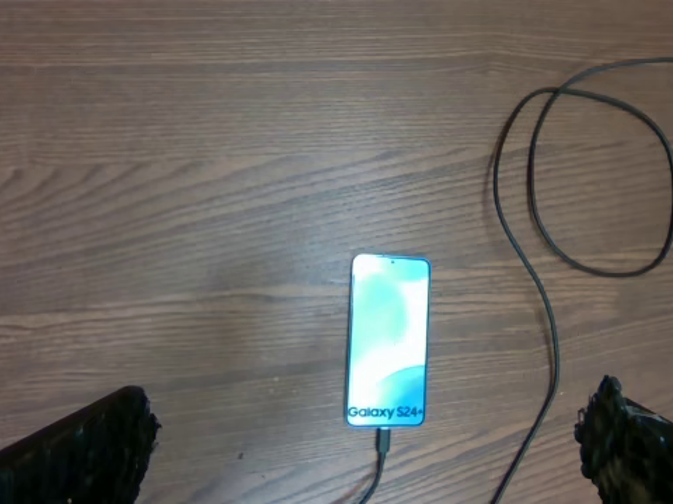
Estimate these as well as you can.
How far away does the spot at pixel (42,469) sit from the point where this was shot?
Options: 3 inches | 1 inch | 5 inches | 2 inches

3 inches

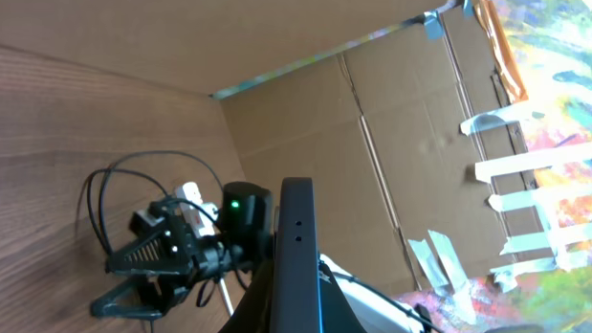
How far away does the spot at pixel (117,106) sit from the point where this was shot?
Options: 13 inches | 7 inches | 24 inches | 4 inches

24 inches

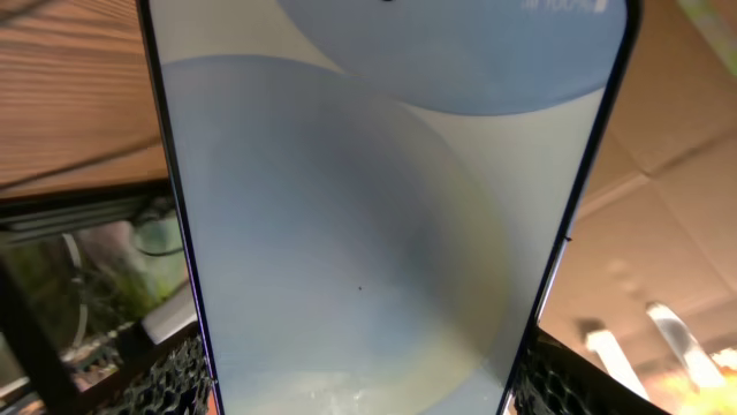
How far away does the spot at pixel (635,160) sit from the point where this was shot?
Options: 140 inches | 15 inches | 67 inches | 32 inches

32 inches

